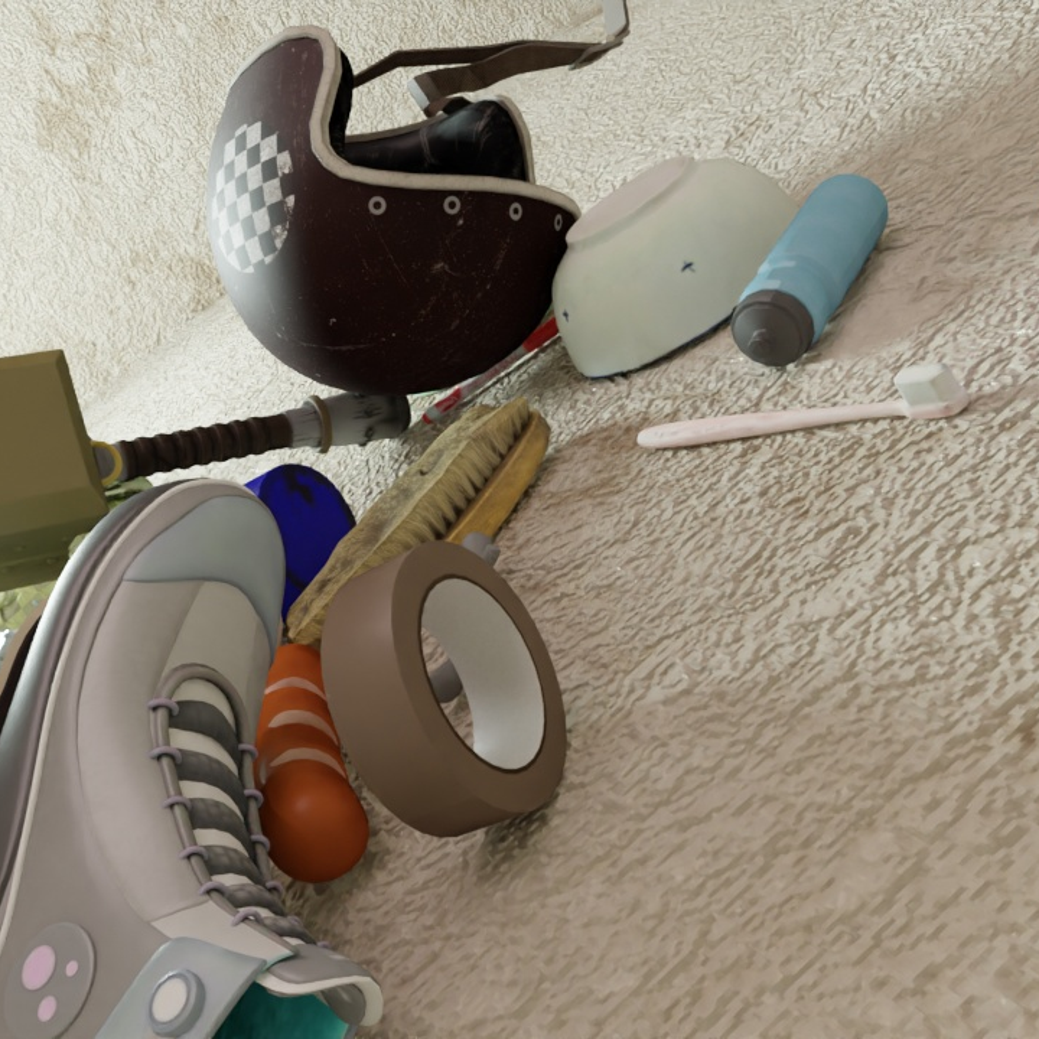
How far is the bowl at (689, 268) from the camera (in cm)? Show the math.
Opposite edges: (560, 336), (783, 188)
Physical span across the view ≈ 15.2 cm
Span in the image = √((783 − 560)² + (336 − 188)²) = 268 px
Focal length ≈ 1320 px
Depth = focal length × physical span ÷ span in the image = 1320 × 15.2 ÷ 268 = 74.9 cm
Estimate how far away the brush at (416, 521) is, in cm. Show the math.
Opposite edges: (300, 644), (536, 410)
Physical span across the view ≈ 16.7 cm
Span in the image = √((536 − 300)² + (644 − 410)²) = 332 px
Depth = focal length × physical span ÷ span in the image = 1320 × 16.7 ÷ 332 = 66.4 cm
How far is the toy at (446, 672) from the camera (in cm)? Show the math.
Opposite edges: (484, 534), (442, 703)
Physical span across the view ≈ 7.5 cm
Span in the image = √((484 − 442)² + (703 − 534)²) = 174 px
Depth = focal length × physical span ÷ span in the image = 1320 × 7.5 ÷ 174 = 56.9 cm
